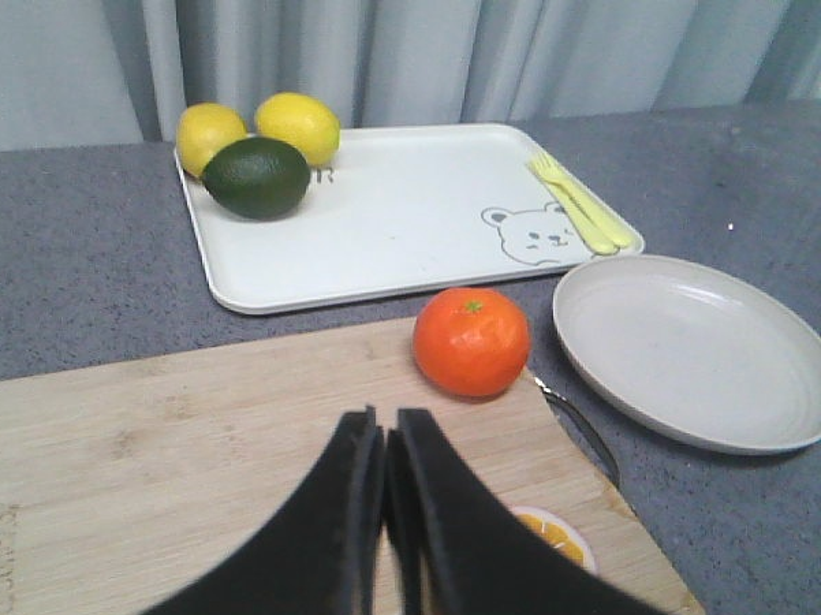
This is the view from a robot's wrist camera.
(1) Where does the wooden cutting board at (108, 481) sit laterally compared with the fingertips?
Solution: Left by 13.5 centimeters
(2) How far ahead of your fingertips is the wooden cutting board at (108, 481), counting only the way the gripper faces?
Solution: About 19.0 centimeters
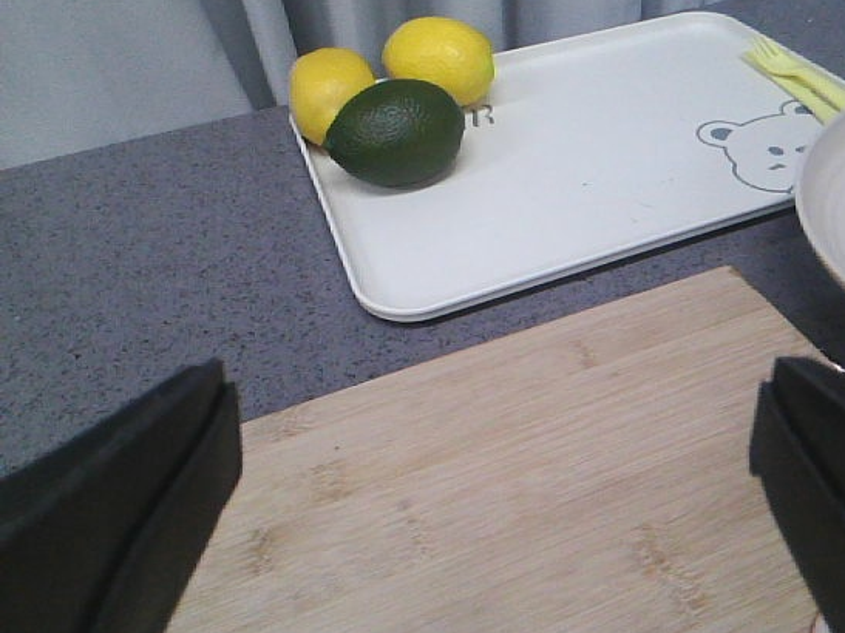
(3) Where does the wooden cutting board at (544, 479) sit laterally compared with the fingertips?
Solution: Right by 2.2 centimeters
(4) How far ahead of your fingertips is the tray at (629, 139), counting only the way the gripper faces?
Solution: About 40.8 centimeters
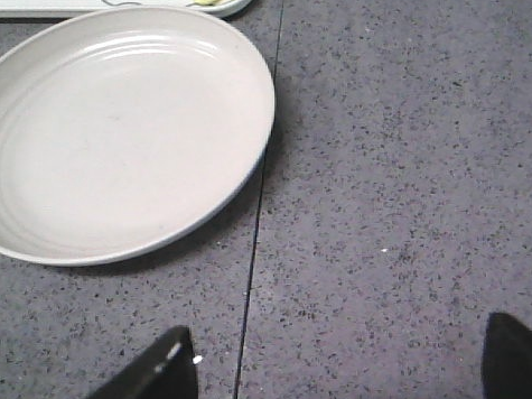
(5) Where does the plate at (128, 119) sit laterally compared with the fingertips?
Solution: Left by 13.7 centimeters
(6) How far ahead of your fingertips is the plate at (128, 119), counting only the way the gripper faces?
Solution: About 26.4 centimeters
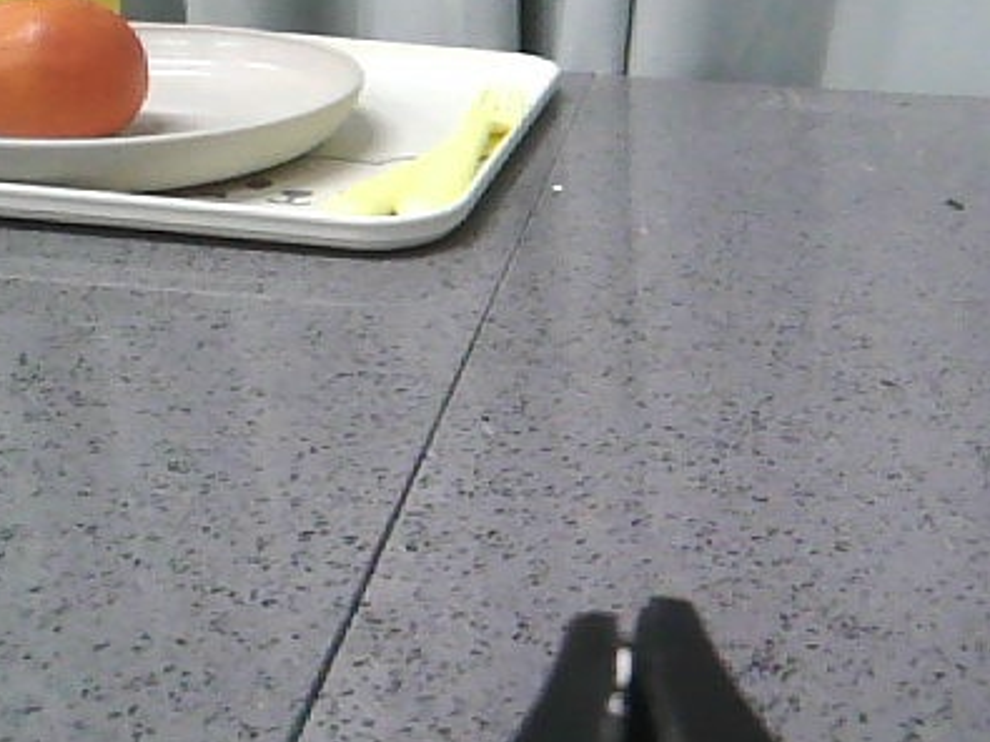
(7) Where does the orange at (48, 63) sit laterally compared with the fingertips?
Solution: Left by 21.8 centimeters
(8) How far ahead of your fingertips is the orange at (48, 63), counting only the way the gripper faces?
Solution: About 38.1 centimeters
